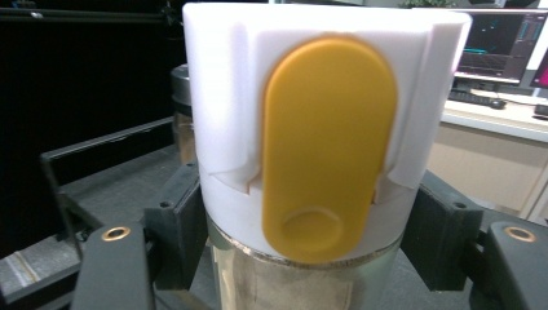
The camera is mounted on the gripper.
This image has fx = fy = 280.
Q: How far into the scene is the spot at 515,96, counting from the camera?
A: approximately 1.550 metres
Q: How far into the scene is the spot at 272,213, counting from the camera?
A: approximately 0.060 metres
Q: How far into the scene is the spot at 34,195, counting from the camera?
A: approximately 1.124 metres
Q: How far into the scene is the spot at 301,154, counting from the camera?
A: approximately 0.054 metres
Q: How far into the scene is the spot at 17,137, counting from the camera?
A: approximately 1.031 metres
